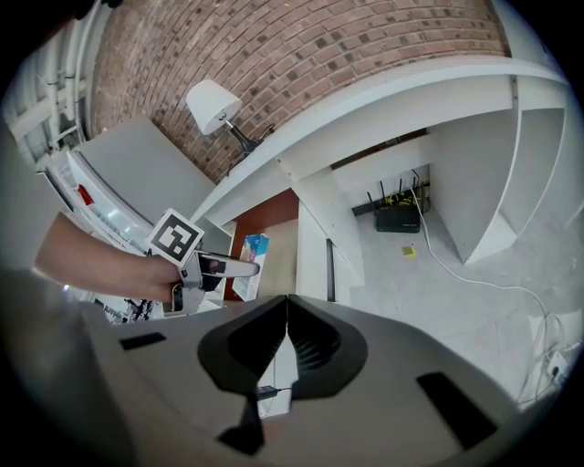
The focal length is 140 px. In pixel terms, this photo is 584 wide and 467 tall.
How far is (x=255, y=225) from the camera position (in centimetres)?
51.7

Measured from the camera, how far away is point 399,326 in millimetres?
52

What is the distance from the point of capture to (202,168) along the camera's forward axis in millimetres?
880

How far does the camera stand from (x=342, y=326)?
0.06 meters

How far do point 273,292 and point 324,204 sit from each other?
29.5cm

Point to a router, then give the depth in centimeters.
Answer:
[397, 218], 68.4 centimeters

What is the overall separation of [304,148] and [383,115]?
0.14 m

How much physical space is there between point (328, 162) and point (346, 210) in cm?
48.4

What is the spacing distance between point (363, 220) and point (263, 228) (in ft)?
2.26

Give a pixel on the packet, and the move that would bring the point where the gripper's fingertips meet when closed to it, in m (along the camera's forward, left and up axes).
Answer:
(251,246), offset (0.177, 0.076, 0.018)

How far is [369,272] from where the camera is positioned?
0.67 meters

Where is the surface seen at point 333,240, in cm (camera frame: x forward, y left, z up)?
(39.9, -12.7, -3.1)

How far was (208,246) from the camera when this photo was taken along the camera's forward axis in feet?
2.45

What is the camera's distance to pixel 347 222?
607 millimetres

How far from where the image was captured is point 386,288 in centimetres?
56.7

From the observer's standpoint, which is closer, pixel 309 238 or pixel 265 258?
pixel 309 238

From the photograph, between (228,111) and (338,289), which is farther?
(228,111)

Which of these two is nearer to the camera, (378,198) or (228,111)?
(228,111)

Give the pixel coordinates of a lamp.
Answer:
(212,103)

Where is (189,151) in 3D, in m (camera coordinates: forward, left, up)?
(0.777, 0.725, 0.558)
